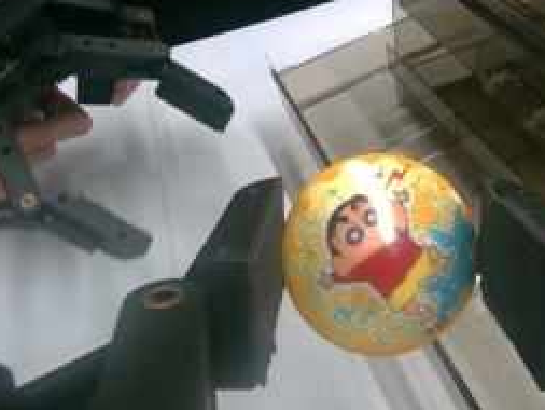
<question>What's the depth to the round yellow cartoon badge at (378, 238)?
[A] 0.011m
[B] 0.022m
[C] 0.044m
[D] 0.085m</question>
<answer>D</answer>
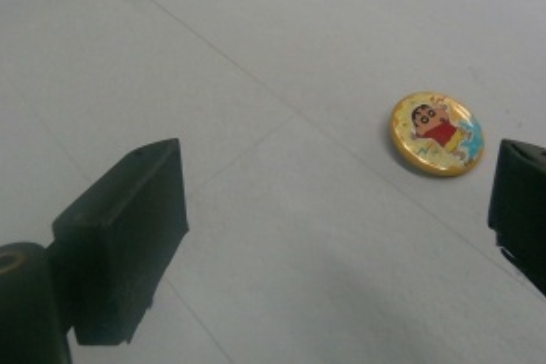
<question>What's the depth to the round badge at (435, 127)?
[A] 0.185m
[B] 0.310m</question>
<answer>A</answer>
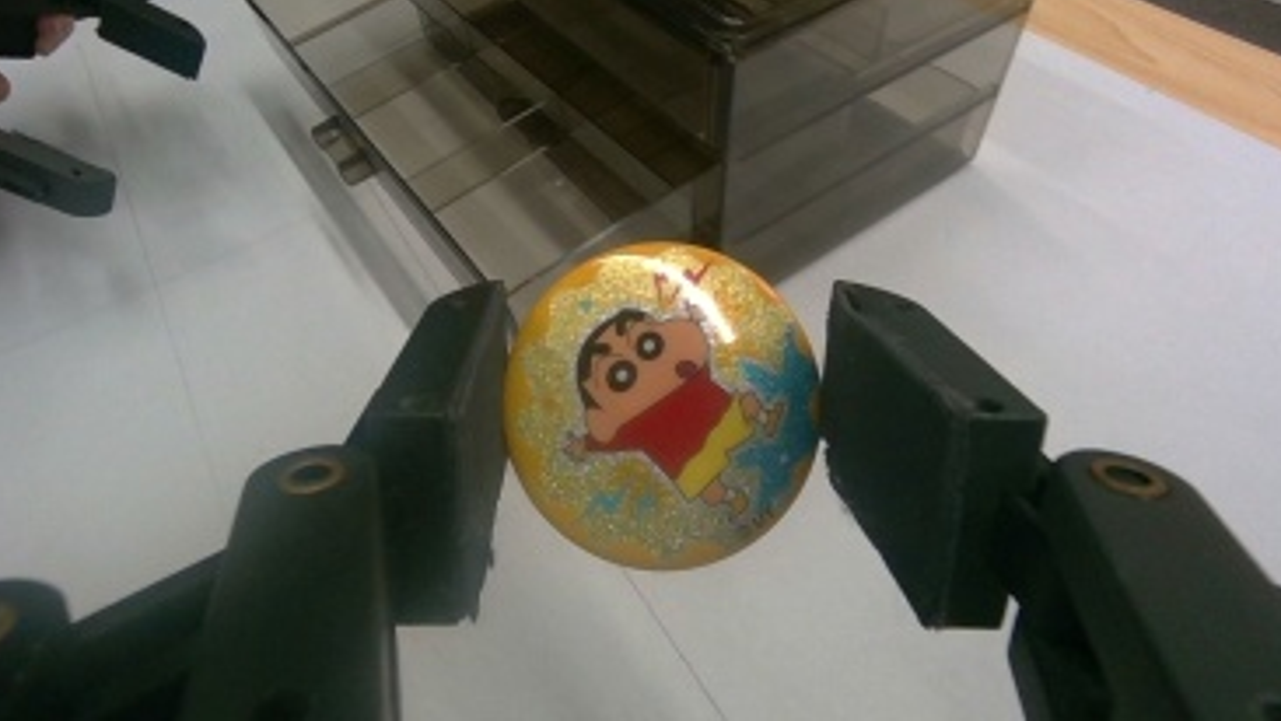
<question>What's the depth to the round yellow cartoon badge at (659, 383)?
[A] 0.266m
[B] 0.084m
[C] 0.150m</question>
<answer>B</answer>
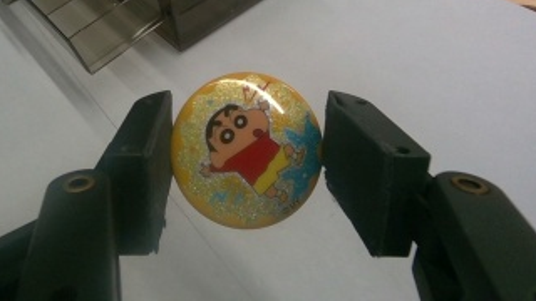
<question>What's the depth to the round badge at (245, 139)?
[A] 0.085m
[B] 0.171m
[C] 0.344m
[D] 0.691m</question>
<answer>A</answer>
